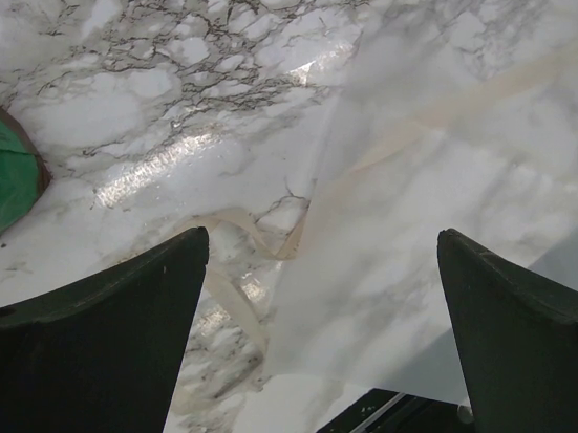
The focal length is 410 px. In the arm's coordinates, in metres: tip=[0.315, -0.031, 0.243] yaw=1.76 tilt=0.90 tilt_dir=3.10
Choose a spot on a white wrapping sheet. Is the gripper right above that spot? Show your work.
White wrapping sheet: at (539, 160)
Where the gripper would land: (262, 206)
Error right in the image ≈ 0.300 m
Error up in the image ≈ 0.043 m
Image right, in the arm's axes = (cos(yaw), sin(yaw)) = (cos(1.76), sin(1.76)) = (-0.188, 0.982)
Image up, in the arm's axes = (-sin(yaw), cos(yaw)) = (-0.982, -0.188)
Move = error right × image right + error up × image up = 0.300 × (-0.188, 0.982) + 0.043 × (-0.982, -0.188) = (-0.099, 0.287) m
Goal = tip + move = (0.315, -0.031) + (-0.099, 0.287) = (0.216, 0.256) m
Distance to move = √((-0.099)² + 0.287²) = 0.304 m
Lined up (within 0.02 m)? 0.304 ≥ 0.02, so no
